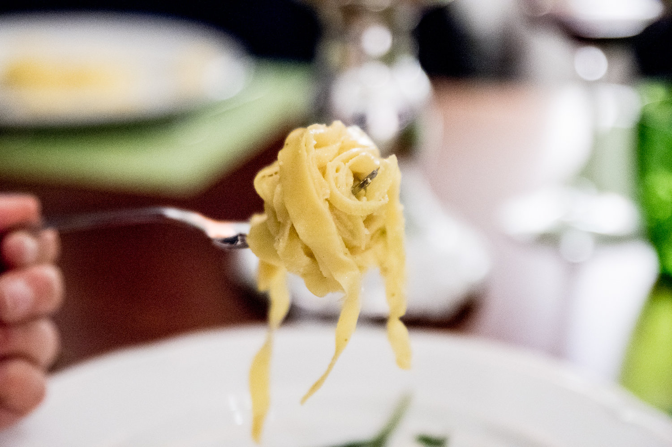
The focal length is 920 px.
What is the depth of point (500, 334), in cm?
45.3
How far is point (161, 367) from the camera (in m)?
0.39
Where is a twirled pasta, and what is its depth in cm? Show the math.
Pixel: (328, 237)
Endpoints: (258, 438), (341, 124)
Size in pixels = √((341 − 258)² + (438 − 124)²) = 325 px
Physical size ≈ 11.5 cm
Distance = focal length × physical size / size in pixels = 920 × 11.5 / 325 = 32.6 cm
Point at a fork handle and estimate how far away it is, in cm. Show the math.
Pixel: (106, 219)
Endpoints: (44, 224), (164, 213)
Size in pixels = √((164 − 44)² + (224 − 213)²) = 121 px
Physical size ≈ 4.6 cm
Distance = focal length × physical size / size in pixels = 920 × 4.6 / 121 = 35.0 cm
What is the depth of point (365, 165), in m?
0.33
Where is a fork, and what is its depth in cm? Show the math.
Pixel: (176, 216)
Endpoints: (47, 227), (364, 189)
Size in pixels = √((364 − 47)² + (227 − 189)²) = 319 px
Physical size ≈ 12.3 cm
Distance = focal length × physical size / size in pixels = 920 × 12.3 / 319 = 35.5 cm
